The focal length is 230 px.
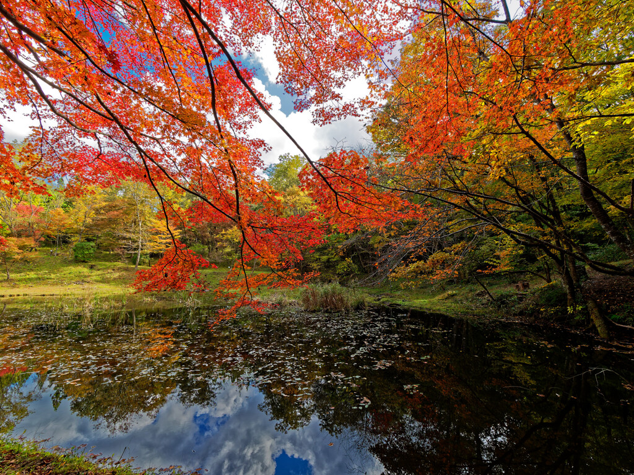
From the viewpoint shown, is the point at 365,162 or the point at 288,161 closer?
the point at 365,162

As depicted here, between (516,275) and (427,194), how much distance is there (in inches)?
500

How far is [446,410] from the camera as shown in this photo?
3744 mm

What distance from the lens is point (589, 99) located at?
3.85 metres

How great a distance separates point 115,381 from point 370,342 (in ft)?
19.5

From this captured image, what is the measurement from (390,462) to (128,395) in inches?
177

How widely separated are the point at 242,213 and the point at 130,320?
9.44 m

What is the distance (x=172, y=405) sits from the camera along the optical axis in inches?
159

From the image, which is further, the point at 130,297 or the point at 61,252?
the point at 61,252

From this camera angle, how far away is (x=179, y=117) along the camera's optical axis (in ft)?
10.4

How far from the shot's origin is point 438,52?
13.2 ft

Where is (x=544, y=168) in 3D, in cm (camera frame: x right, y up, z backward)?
(656, 199, -674)

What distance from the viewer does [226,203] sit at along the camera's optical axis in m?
4.52

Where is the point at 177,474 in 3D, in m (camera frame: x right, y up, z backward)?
(-1.67, -2.83, -2.79)

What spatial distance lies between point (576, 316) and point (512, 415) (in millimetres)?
6063

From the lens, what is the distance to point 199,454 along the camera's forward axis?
318 centimetres

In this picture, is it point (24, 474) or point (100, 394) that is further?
point (100, 394)

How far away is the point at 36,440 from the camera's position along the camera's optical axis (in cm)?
318

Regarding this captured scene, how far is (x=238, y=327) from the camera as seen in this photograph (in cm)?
877

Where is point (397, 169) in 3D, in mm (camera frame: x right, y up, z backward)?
(2266, 1901, -6559)

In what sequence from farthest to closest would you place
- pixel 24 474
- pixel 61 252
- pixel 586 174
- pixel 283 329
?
pixel 61 252 → pixel 283 329 → pixel 586 174 → pixel 24 474

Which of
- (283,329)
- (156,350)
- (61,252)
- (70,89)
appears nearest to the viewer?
(70,89)

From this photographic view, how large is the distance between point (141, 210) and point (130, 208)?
887 mm
